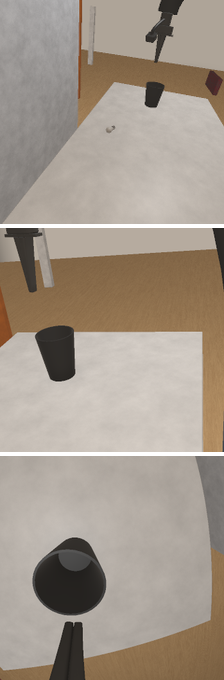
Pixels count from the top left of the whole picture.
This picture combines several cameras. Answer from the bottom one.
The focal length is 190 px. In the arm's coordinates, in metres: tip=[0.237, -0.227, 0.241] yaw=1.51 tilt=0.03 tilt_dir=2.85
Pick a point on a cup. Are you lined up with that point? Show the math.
Cup: pixel (70, 578)
Spot straight below the gripper: (83, 542)
Error right in the picture ≈ -0.022 m
Error up in the picture ≈ -0.055 m
Picture right, in the arm's axes = (cos(yaw), sin(yaw)) = (cos(1.51), sin(1.51)) = (0.061, 0.998)
Picture up, in the arm's axes = (-sin(yaw), cos(yaw)) = (-0.998, 0.061)
Move = error right × picture right + error up × picture up = -0.022 × (0.061, 0.998) + (-0.055) × (-0.998, 0.061) = (0.054, -0.025) m
New position = tip + move = (0.237, -0.227) + (0.054, -0.025) = (0.291, -0.252) m
Length of the move = √(0.054² + (-0.025)²) = 0.060 m
Lined up (within 0.02 m)? 0.060 ≥ 0.02, so no
